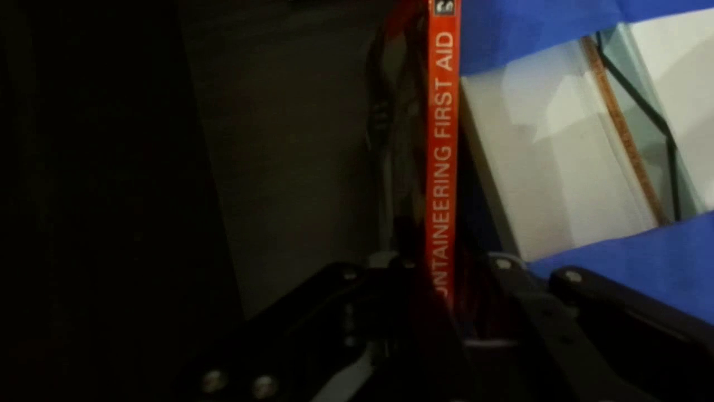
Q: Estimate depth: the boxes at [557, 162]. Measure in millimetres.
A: 162
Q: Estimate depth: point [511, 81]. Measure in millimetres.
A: 167
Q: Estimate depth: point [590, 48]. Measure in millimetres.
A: 164
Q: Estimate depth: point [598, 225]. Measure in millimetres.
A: 156
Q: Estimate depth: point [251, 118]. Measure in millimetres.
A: 385
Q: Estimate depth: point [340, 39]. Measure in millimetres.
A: 407
